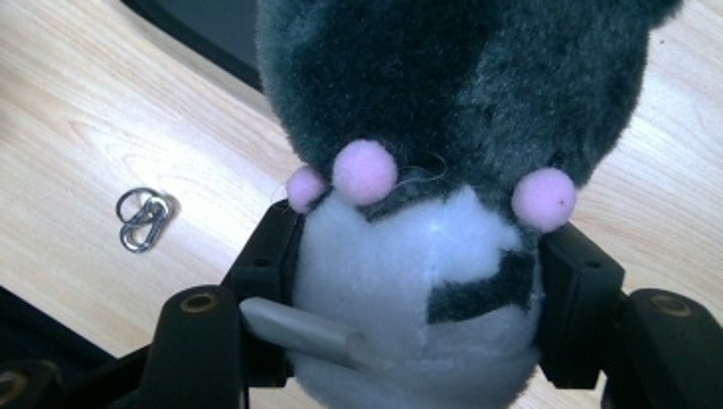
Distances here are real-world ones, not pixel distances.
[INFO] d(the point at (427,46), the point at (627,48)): 0.033 meters
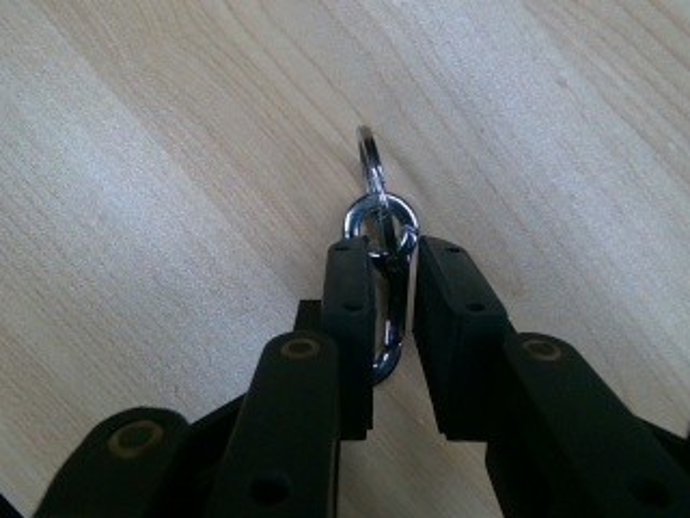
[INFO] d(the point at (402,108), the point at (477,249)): 0.040 meters
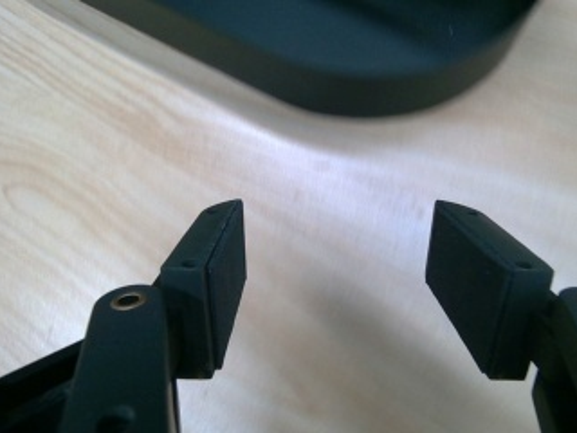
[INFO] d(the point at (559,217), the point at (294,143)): 0.106 meters
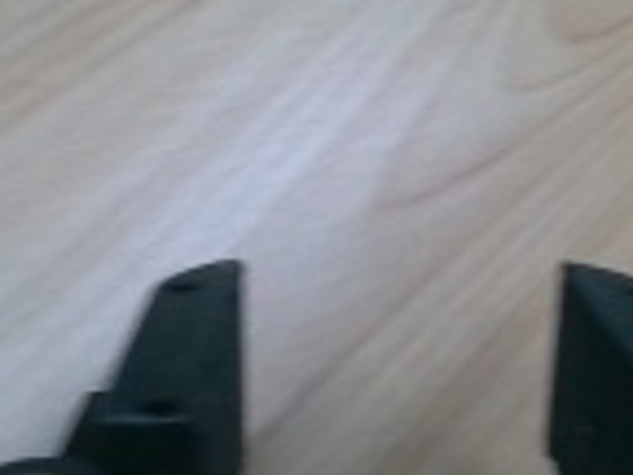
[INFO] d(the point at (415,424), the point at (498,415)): 0.011 meters
